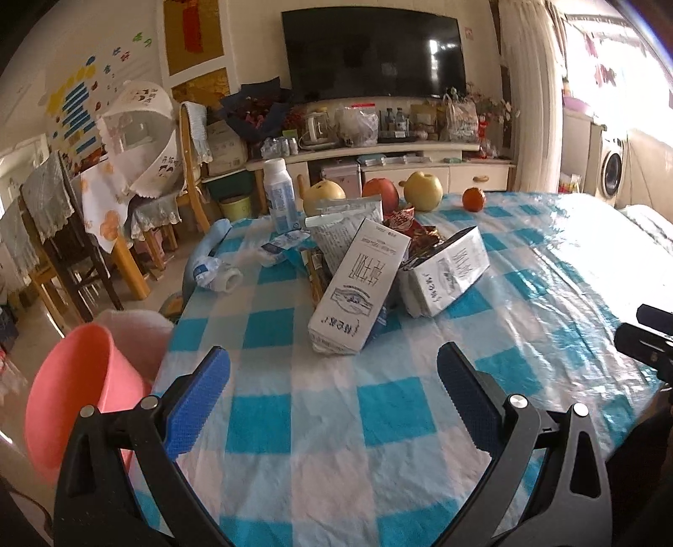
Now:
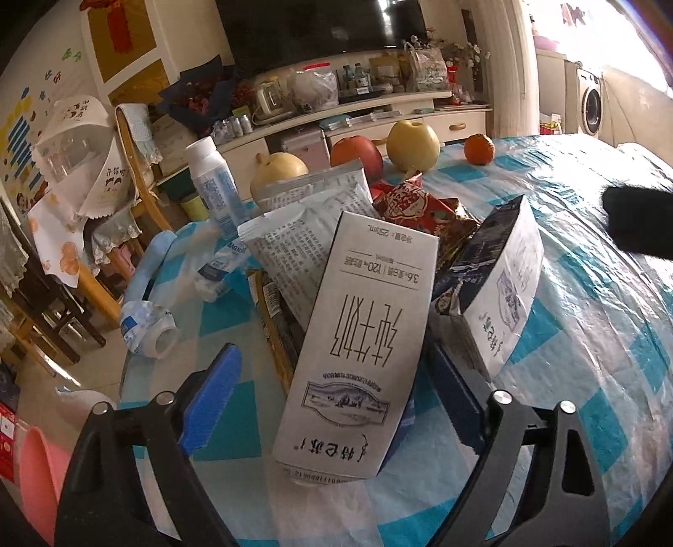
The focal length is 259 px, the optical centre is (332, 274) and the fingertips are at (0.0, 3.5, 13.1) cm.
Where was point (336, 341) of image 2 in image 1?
[352, 271]
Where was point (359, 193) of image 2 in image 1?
[376, 214]
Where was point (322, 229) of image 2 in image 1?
[352, 228]
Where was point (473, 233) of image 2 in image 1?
[437, 244]
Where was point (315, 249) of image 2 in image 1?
[347, 237]
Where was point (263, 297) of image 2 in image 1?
[311, 260]
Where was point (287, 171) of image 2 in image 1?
[332, 193]
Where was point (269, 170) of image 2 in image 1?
[320, 190]
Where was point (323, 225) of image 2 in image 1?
[353, 226]
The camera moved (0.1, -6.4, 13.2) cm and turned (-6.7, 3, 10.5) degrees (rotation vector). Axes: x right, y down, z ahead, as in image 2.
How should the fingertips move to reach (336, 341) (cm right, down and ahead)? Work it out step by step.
Same point in image 1: (352, 271)
Lens distortion: small
With the camera's turn undone = (352, 271) rotated by (6.7, -3, -10.5) degrees = (335, 238)
Parallax in y = 238 - 341 = -103 px
Pixels from centre = 238 - 274 = -36 px
Depth = (focal length * move down - pixels from centre * move ahead) / parallax = (259 * (-6.4) - (-36) * 13.2) / (-103) = (-1657.6 - (-475.2)) / (-103) = -1182.4 / (-103) = 11.5 cm
Right of the camera = (x - centre x) * depth / focal length = (336 - 332) * 11.5 / 259 = 0.2 cm
Down from the camera = (y - centre y) * depth / focal length = (341 - 274) * 11.5 / 259 = 3.0 cm
Offset = (right, down, depth) - fingertips = (0.2, 3.0, 11.5) - (0.0, 3.5, 13.1) = (0.2, -0.5, -1.6) cm
Between the fingers? yes
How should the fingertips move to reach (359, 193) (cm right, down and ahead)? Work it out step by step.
Same point in image 1: (376, 214)
Lens distortion: too large to triangulate
Depth ~ 18.3 cm
Right of the camera ~ 2.0 cm
Down from the camera ~ -6.0 cm
Offset = (right, down, depth) - fingertips = (2.0, -6.0, 18.3) - (0.0, 3.5, 13.1) = (2.0, -9.5, 5.2) cm
Between the fingers? no
